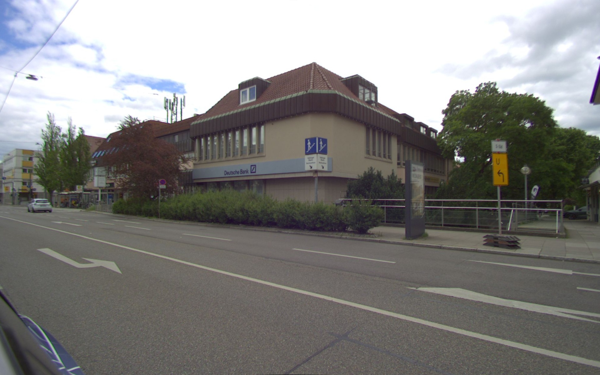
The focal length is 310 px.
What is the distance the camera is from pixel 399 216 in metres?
15.5

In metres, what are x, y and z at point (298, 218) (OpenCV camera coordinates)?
(0.13, 1.31, 13.09)

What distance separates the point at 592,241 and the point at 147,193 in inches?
1167

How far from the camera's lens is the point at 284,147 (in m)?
21.9

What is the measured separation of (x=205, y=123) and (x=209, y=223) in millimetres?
13141

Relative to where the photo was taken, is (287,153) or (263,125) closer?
(287,153)

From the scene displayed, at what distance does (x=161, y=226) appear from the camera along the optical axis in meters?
16.9

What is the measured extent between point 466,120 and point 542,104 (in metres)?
8.52

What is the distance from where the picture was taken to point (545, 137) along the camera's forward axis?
28.3 m

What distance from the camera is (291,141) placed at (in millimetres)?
21426

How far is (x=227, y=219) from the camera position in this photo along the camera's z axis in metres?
16.2

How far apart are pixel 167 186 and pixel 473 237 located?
67.6 feet

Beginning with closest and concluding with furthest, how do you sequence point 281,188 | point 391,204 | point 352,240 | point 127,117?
point 352,240
point 391,204
point 281,188
point 127,117

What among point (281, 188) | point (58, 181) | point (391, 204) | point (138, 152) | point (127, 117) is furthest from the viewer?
point (58, 181)

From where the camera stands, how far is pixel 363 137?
930 inches

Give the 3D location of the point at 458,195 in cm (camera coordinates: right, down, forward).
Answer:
(1330, 69, 2542)

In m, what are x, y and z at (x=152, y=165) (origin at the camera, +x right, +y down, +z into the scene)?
(-11.30, -1.59, 24.61)

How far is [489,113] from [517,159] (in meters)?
7.38

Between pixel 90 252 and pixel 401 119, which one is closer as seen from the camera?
pixel 90 252

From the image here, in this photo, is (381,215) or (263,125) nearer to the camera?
(381,215)

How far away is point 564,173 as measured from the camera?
89.0 ft

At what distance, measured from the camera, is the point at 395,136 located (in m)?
28.1

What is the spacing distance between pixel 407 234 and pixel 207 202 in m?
10.6
